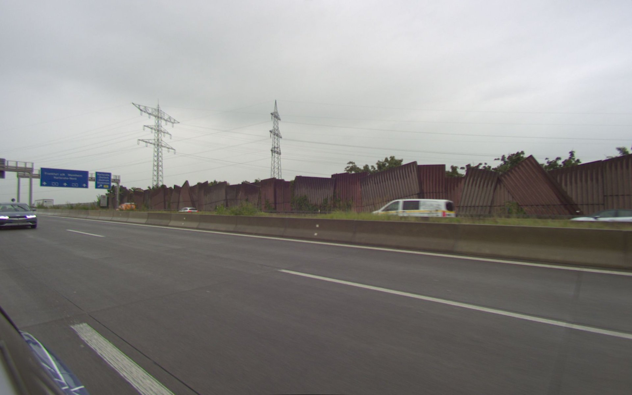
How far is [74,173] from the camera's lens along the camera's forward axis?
77346 millimetres

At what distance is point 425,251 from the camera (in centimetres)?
969

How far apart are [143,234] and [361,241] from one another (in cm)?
1103

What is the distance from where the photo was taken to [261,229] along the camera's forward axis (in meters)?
14.9

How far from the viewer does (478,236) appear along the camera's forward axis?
29.4ft

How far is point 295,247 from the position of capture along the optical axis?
11.2 meters

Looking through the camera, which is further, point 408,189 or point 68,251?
point 408,189

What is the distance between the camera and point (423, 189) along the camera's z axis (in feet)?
105

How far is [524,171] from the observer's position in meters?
26.2

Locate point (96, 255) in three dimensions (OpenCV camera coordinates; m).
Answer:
(-6.41, 1.72, 9.79)

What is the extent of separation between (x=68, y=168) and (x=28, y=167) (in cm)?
1641

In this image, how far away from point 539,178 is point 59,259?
29.9 m

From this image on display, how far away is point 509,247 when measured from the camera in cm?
842

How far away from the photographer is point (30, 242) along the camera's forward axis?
44.8ft

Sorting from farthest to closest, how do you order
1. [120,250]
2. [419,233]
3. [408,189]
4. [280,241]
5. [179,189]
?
[179,189] → [408,189] → [280,241] → [120,250] → [419,233]

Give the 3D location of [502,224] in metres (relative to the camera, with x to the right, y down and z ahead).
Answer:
(5.51, 0.80, 9.44)

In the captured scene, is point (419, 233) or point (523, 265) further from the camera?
point (419, 233)

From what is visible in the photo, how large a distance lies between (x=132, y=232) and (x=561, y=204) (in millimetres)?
29197

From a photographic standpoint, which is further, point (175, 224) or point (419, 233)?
point (175, 224)

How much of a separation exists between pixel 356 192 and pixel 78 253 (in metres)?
29.7

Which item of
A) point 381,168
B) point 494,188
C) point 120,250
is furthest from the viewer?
point 381,168

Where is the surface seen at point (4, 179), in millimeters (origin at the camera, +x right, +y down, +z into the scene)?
(-54967, -2984, 58806)

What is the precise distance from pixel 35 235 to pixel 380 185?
28.2 metres
